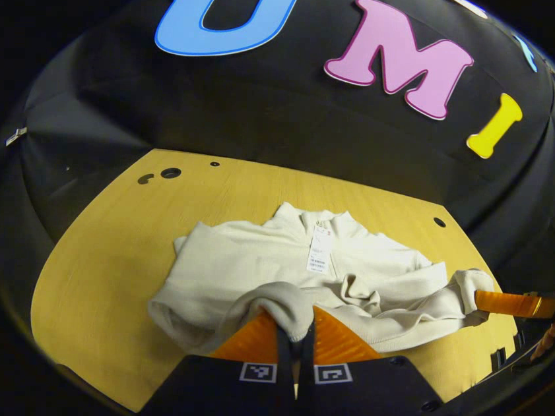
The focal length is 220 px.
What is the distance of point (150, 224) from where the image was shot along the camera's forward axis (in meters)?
0.355

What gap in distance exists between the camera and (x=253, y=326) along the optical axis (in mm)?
102

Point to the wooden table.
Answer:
(101, 251)

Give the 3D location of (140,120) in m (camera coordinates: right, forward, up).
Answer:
(-0.365, 0.426, 0.260)

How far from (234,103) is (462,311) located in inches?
21.68

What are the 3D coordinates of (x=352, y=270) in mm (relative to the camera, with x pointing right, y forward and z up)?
(130, 336, -124)

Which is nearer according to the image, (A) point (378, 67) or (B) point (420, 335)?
(B) point (420, 335)

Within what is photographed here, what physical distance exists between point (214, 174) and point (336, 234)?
1.144 feet

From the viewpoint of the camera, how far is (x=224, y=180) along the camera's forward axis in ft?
1.691

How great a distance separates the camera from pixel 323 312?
0.121 meters

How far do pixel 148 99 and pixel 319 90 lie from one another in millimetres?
395

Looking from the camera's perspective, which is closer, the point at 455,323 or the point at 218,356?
the point at 218,356

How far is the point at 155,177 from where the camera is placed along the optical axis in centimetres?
48.3

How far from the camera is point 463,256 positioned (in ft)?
1.366

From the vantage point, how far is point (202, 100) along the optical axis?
1.293 feet

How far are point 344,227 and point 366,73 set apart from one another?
1.234 feet

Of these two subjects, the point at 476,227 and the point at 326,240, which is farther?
the point at 476,227

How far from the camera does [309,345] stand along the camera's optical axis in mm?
83
